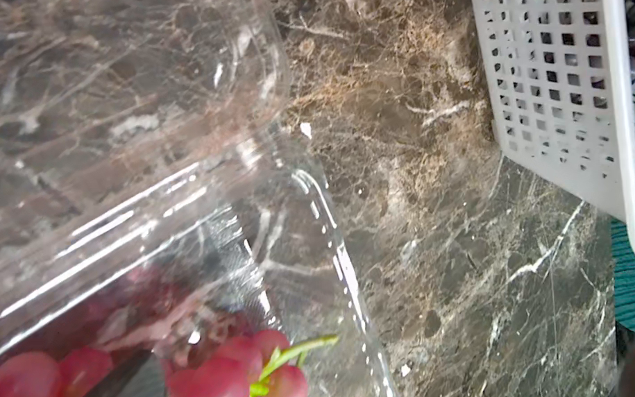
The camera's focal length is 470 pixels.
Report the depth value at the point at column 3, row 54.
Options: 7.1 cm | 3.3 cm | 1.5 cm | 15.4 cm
15.4 cm
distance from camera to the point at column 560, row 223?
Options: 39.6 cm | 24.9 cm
39.6 cm
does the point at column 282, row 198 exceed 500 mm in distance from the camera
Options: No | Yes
No
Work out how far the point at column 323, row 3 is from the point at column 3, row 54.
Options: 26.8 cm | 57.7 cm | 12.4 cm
12.4 cm
